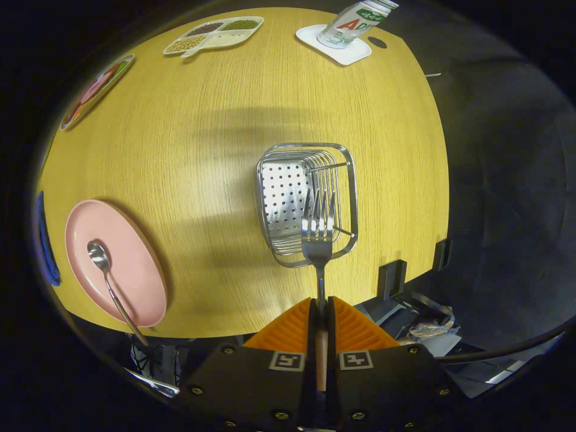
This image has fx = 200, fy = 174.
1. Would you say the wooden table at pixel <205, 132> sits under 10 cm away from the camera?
no
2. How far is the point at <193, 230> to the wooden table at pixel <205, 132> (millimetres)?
138 mm
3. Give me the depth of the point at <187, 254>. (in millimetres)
224 mm
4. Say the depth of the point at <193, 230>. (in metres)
0.223 m
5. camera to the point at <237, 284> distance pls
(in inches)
9.8 in
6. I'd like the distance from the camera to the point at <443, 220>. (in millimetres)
356 mm
